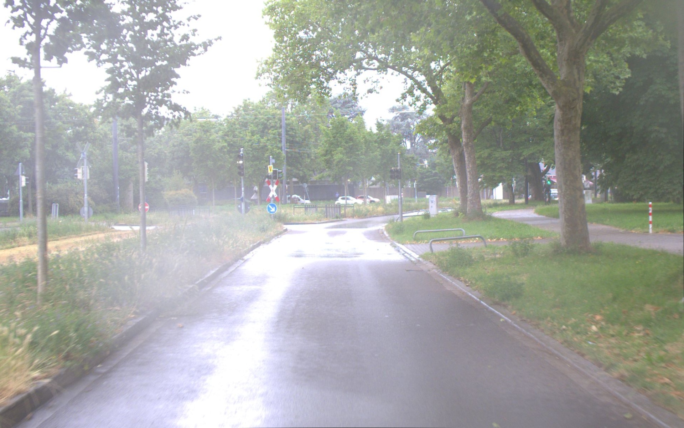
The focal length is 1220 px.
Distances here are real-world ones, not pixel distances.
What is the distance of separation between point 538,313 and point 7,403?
26.5ft

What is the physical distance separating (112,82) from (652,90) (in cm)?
3478

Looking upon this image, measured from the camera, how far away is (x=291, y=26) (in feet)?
169

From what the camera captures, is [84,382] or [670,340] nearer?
[84,382]

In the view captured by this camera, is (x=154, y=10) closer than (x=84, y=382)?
No

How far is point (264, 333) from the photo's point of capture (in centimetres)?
1340

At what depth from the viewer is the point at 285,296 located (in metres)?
17.8

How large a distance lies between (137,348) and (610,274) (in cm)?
949

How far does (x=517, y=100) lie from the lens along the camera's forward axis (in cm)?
5630

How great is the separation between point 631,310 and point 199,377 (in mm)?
6125

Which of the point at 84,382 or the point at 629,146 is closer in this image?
the point at 84,382

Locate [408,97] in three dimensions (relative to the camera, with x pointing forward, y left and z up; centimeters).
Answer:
(5576, -315, 506)

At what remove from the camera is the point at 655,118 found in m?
50.0

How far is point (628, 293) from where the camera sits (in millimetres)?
15132

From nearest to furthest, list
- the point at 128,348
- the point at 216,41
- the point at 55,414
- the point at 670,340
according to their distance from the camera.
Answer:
the point at 55,414
the point at 670,340
the point at 128,348
the point at 216,41

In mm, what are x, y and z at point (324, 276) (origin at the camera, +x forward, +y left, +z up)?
(22759, 292, -1246)

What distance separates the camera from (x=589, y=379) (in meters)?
10.4

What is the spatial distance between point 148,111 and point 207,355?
30.7ft

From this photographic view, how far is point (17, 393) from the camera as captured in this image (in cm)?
837

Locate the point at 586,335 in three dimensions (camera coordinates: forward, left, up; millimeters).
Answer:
(12689, -2568, -1300)

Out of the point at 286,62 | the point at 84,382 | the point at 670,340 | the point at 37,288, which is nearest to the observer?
the point at 84,382

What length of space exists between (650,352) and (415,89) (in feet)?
148

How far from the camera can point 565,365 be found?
11.2 meters
